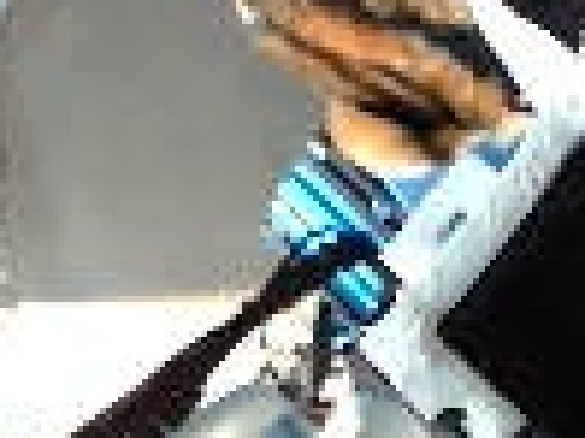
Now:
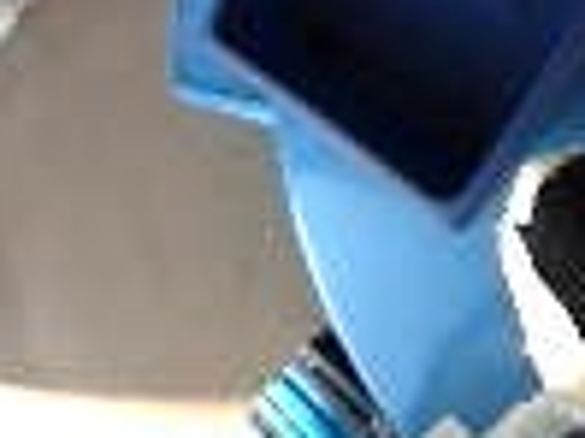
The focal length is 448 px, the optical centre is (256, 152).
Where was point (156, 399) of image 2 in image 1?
[187, 297]
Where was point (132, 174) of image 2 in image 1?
[166, 79]
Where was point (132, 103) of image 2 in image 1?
[165, 11]
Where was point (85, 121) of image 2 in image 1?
[120, 33]
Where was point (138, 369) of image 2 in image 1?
[170, 269]
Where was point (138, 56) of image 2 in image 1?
out of view
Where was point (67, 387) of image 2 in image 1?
[103, 295]
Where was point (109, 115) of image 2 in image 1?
[143, 25]
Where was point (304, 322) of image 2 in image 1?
hidden
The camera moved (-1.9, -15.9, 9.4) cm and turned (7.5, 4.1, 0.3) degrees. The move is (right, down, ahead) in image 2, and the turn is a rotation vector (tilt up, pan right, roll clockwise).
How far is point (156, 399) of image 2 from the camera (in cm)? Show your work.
In image 1: (187, 297)
Lens distortion: too large to triangulate
Depth by eye ~ 187.9 cm
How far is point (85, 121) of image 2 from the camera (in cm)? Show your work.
In image 1: (120, 33)
Lens distortion: too large to triangulate
Depth by eye ~ 207.8 cm
